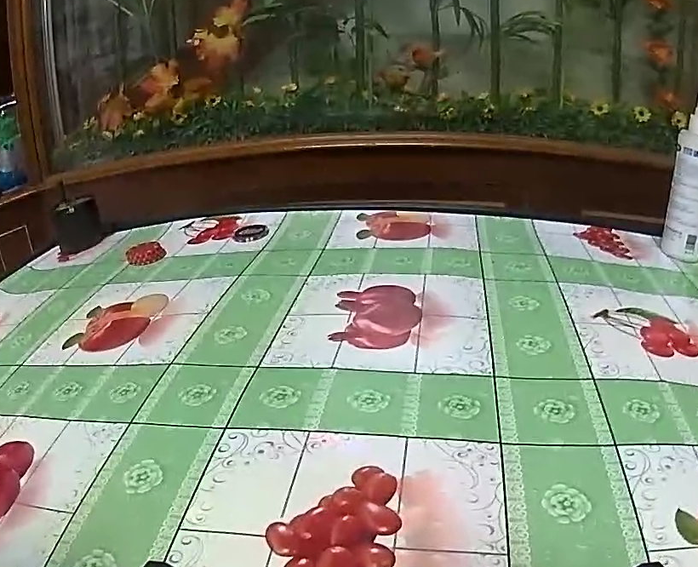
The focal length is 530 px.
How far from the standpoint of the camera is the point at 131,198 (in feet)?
4.189

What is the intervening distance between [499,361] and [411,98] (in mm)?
1013

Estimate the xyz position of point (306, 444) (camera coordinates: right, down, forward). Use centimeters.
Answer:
(-2.2, 7.8, 24.7)

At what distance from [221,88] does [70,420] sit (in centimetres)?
110.7

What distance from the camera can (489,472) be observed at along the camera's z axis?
22.3 cm

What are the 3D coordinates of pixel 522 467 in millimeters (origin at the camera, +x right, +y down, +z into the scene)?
(81, 84, 224)

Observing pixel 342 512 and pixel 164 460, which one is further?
pixel 164 460

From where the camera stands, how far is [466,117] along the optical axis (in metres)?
1.171

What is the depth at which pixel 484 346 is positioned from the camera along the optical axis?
0.323 meters

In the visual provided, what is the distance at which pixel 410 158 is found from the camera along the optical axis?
3.859 feet

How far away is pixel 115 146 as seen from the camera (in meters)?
1.274

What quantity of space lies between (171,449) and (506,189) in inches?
42.36

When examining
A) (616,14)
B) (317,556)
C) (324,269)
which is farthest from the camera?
(616,14)

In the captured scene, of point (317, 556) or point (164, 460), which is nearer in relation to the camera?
point (317, 556)

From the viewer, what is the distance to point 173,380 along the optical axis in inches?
12.16

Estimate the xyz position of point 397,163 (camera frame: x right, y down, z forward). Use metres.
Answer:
(0.104, -0.277, 1.182)

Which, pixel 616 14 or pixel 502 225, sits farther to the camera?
pixel 616 14

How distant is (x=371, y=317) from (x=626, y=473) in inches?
7.92

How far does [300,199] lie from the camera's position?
124.3cm

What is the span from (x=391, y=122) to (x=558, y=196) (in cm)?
42.4

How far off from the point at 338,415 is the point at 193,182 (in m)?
1.098

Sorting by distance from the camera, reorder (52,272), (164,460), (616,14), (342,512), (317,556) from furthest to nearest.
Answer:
(616,14) > (52,272) > (164,460) > (342,512) > (317,556)

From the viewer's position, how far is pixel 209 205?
1.267 m
